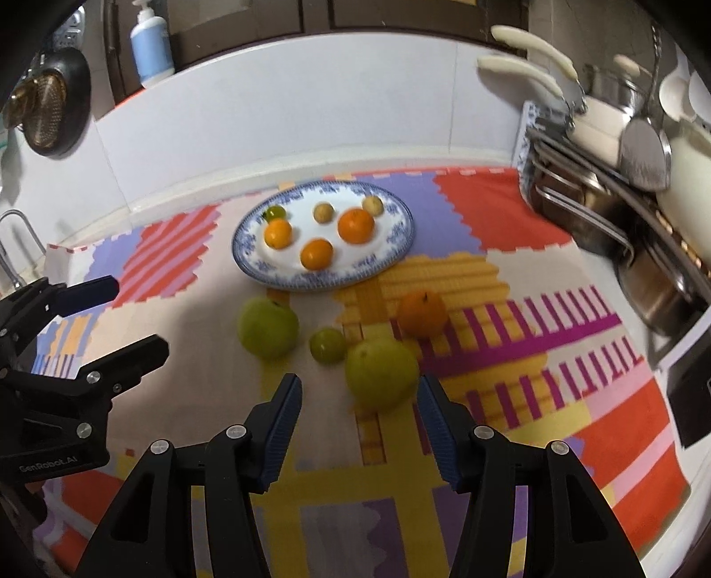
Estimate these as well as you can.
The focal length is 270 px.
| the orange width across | 4.3 cm |
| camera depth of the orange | 20.5 cm |
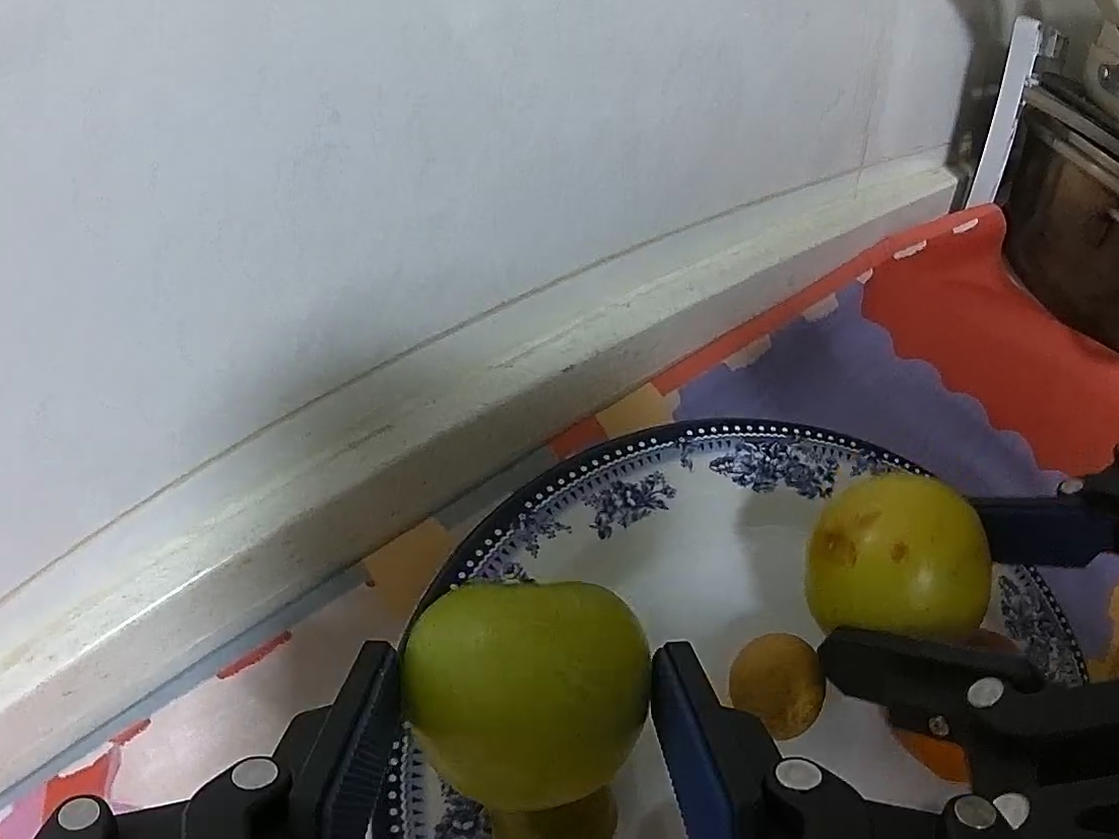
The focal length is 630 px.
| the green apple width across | 4.4 cm |
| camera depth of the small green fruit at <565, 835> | 12.4 cm |
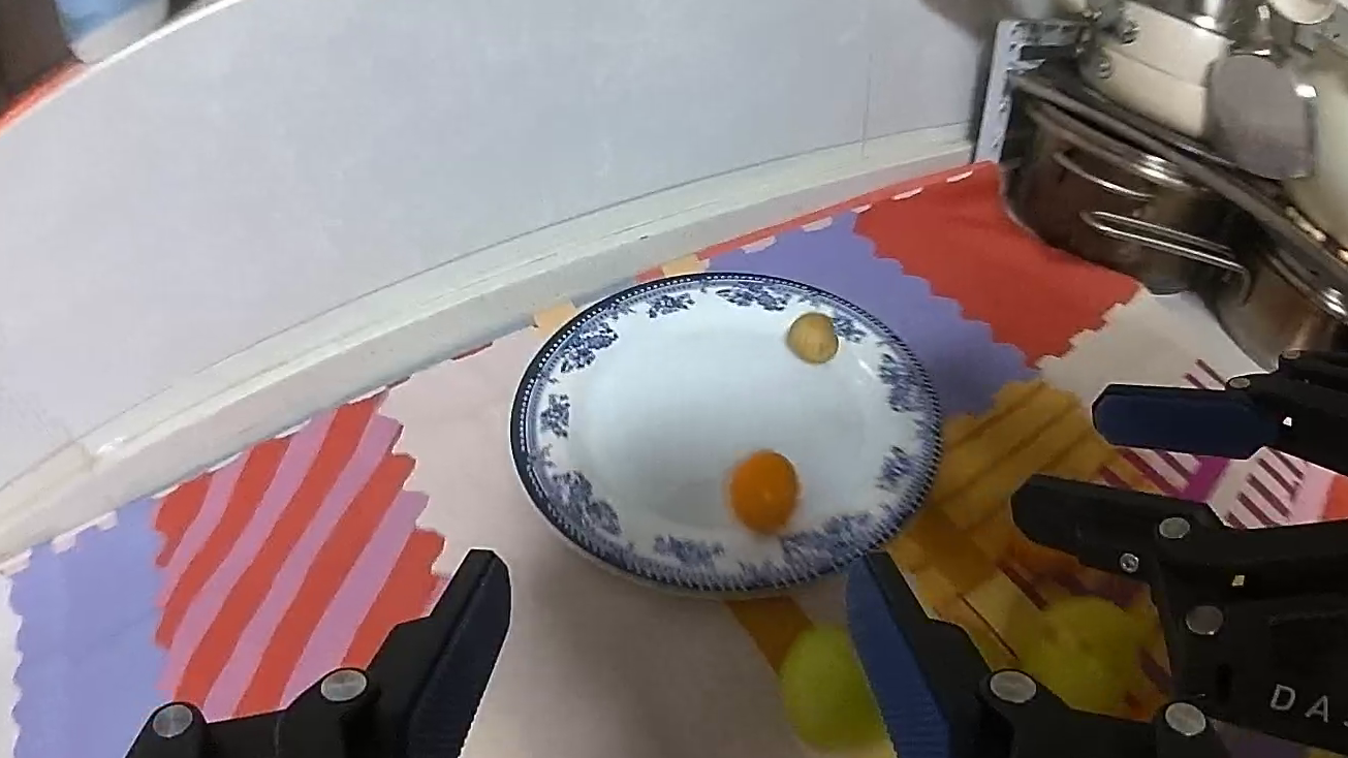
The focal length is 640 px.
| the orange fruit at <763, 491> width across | 3.3 cm |
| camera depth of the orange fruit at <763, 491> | 27.3 cm |
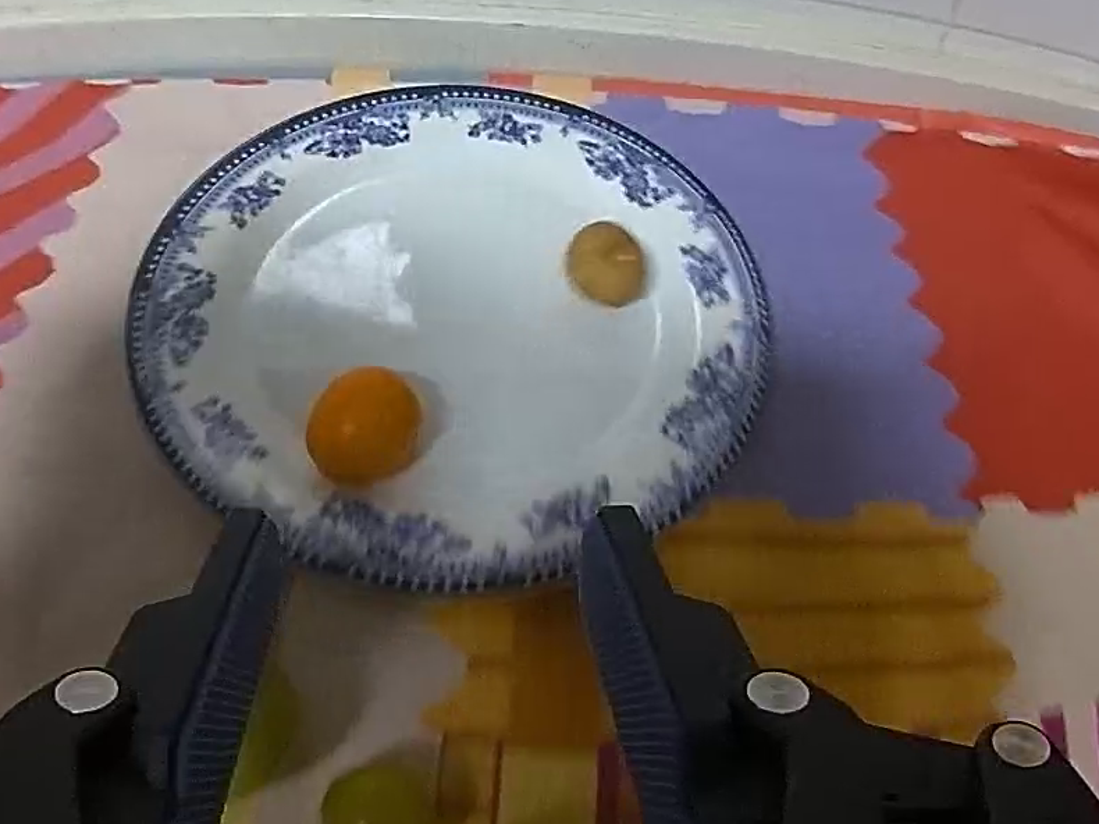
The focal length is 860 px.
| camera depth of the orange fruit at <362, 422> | 24.2 cm |
